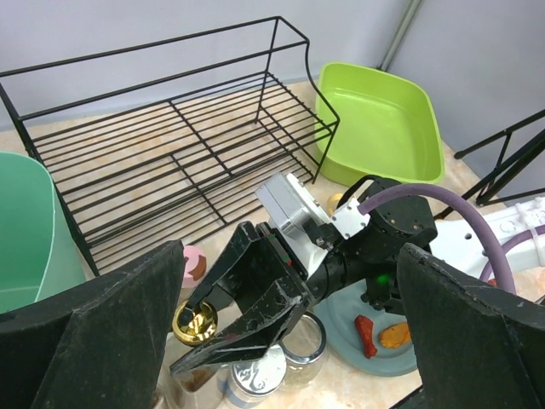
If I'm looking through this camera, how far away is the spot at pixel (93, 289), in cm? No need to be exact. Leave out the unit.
10

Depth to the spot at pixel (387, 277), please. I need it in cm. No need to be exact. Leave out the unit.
35

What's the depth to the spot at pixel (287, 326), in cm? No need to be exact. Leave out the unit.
30

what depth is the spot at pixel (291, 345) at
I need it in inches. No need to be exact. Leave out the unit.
18

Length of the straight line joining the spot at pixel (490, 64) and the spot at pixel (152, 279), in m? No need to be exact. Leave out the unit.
0.96

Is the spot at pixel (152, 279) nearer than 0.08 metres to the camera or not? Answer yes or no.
no

